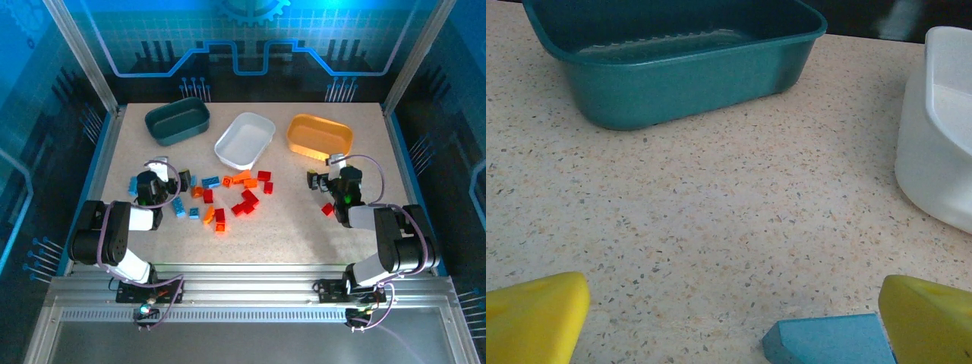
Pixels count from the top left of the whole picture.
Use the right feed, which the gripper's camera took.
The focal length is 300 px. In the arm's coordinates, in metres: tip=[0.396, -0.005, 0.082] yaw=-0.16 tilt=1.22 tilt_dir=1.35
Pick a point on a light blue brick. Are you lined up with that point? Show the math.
Light blue brick: at (831, 342)
Where the gripper would land, going straight down: (713, 347)
Gap right in the image ≈ 0.048 m
Gap up in the image ≈ -0.003 m
Image right, in the arm's axes = (cos(yaw), sin(yaw)) = (cos(-0.16), sin(-0.16)) = (0.987, -0.159)
Image up, in the arm's axes = (-sin(yaw), cos(yaw)) = (0.159, 0.987)
Move = gap right × image right + gap up × image up = 0.048 × (0.987, -0.159) + (-0.003) × (0.159, 0.987) = (0.047, -0.011) m
Target = tip + move = (0.396, -0.005) + (0.047, -0.011) = (0.443, -0.016) m
Distance to move = √(0.047² + (-0.011)²) = 0.048 m
Lined up (within 0.02 m)? 0.048 ≥ 0.02, so no
